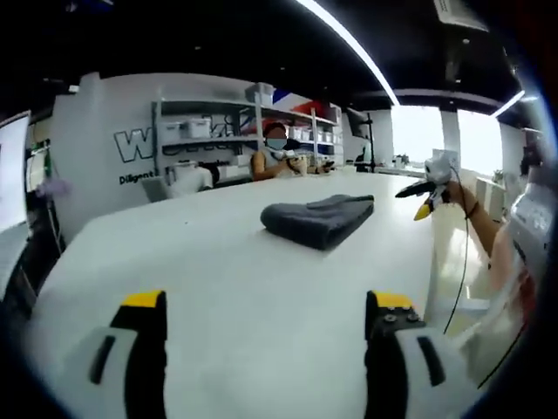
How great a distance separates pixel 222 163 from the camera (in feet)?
9.88

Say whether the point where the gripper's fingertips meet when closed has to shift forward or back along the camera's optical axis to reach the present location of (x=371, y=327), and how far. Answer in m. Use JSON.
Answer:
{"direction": "back", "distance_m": 0.056}

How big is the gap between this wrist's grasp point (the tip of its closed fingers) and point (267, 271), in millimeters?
164

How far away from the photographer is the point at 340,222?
0.36 metres

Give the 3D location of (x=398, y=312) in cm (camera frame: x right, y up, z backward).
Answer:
(6.4, -5.3, -6.5)

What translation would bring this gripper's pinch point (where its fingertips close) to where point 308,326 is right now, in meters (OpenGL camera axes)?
(0.041, -0.077, -0.043)

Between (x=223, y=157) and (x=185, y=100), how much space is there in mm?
1297

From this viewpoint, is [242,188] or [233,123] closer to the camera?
[242,188]

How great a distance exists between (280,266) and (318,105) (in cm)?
564.1

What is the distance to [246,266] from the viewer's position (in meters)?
0.29

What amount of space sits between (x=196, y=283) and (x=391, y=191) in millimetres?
928

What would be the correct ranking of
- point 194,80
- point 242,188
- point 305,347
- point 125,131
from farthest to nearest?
1. point 194,80
2. point 125,131
3. point 242,188
4. point 305,347

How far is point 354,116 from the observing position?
1802 mm

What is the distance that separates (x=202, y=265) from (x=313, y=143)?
4059 millimetres

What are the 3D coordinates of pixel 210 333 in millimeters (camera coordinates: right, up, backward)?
(-69, -137, -160)

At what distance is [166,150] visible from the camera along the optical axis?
2293mm

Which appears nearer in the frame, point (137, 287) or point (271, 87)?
point (137, 287)

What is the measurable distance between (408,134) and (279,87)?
405.6 centimetres

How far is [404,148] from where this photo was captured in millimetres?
4337

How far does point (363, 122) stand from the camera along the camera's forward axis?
74.03 inches

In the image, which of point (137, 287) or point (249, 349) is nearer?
point (249, 349)

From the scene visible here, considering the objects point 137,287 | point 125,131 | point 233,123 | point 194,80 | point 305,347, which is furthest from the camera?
point 233,123

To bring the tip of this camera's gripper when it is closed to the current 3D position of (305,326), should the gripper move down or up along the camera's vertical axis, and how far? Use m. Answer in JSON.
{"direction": "down", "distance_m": 0.078}

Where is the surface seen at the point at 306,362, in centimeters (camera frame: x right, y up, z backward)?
(3.1, -14.2, -12.2)

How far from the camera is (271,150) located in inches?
71.37

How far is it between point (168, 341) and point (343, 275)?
0.25 m

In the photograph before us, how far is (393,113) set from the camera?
4.27 meters
